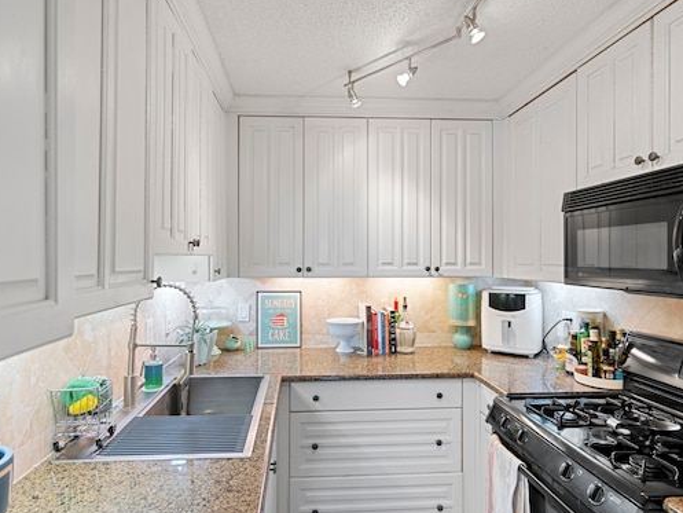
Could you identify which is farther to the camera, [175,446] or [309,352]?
[309,352]

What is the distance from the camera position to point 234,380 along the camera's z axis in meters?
2.19

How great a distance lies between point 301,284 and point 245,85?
4.26 ft

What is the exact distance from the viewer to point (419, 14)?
174 centimetres

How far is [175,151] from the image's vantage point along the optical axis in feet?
5.04

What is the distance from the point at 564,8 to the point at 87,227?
74.0 inches

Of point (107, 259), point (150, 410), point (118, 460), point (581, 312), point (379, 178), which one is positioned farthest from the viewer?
point (379, 178)

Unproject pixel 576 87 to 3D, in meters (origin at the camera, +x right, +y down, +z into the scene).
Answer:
(1.09, -0.79, 2.09)

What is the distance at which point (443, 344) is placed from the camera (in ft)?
10.0

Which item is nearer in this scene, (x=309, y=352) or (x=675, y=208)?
(x=675, y=208)

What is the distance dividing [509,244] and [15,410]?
255 cm

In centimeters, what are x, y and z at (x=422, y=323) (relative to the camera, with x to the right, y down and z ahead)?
(55, 46, 306)

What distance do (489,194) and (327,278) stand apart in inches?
46.3

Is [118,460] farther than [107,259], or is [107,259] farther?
[118,460]

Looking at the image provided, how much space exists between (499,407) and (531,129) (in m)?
1.53

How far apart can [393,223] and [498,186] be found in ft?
2.36

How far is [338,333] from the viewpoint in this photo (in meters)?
2.78

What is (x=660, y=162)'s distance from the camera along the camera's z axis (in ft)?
5.24

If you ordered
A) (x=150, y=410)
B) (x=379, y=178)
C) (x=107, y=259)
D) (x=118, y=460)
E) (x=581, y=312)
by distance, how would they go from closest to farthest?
(x=107, y=259), (x=118, y=460), (x=150, y=410), (x=581, y=312), (x=379, y=178)

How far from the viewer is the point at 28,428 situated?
43.7 inches

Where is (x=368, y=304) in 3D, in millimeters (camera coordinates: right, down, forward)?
(178, 319, 2934)

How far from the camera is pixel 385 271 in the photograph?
279 cm

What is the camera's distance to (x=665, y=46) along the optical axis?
1582 mm
